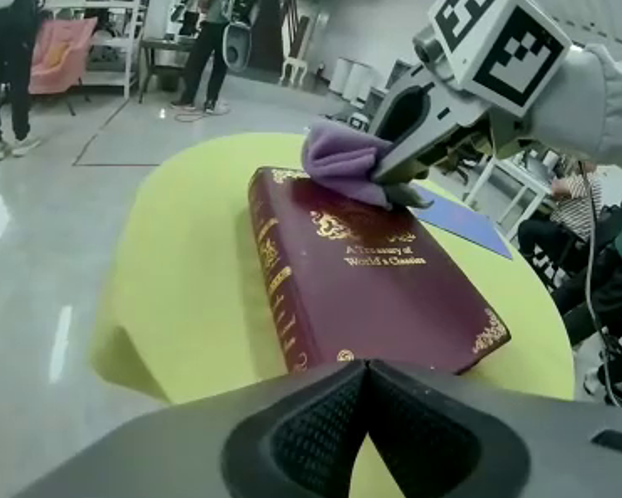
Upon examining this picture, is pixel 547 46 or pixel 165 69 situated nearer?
pixel 547 46

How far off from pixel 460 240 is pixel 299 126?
11.347 feet

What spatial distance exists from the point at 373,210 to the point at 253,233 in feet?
0.378

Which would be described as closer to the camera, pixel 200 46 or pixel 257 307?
pixel 257 307

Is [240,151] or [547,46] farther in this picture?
[240,151]

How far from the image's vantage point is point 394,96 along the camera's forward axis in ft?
0.683

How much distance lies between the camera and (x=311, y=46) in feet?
14.749

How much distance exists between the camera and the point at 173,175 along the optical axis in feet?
0.900

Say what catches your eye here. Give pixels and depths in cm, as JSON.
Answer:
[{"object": "book", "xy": [364, 274], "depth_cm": 16.8}]

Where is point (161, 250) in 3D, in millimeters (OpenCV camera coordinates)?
(-120, 2, 196)

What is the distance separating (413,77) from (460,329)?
0.711ft

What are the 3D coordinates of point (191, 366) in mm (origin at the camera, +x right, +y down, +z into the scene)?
(-71, 68, 140)

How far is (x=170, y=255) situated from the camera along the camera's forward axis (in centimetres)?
19.5

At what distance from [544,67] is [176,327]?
0.940 ft

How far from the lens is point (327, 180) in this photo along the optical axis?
0.758 feet

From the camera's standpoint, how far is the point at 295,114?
3.746 meters

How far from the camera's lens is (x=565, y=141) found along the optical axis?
122mm

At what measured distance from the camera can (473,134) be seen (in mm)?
162
